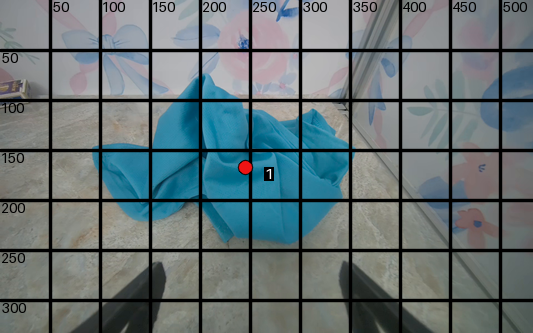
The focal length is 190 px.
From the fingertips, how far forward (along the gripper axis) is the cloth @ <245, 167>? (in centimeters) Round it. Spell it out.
eight centimetres

